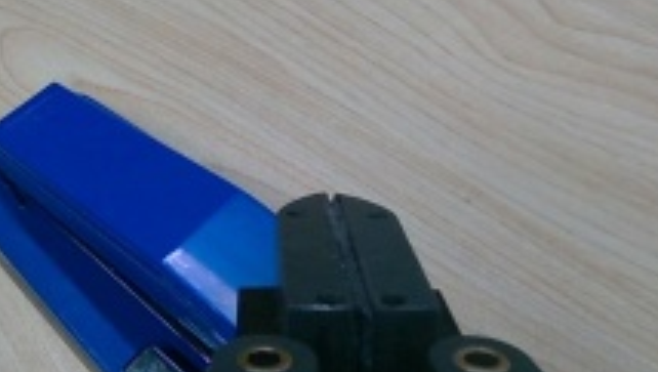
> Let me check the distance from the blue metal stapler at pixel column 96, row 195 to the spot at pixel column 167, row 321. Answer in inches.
~1.3 in
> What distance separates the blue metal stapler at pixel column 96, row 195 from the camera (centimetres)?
~15.1 cm
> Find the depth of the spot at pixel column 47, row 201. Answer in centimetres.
~15.8 cm
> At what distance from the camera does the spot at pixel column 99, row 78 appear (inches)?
~8.4 in
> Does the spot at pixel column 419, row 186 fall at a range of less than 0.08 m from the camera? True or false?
false
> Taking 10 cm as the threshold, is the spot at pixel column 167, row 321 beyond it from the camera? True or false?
true
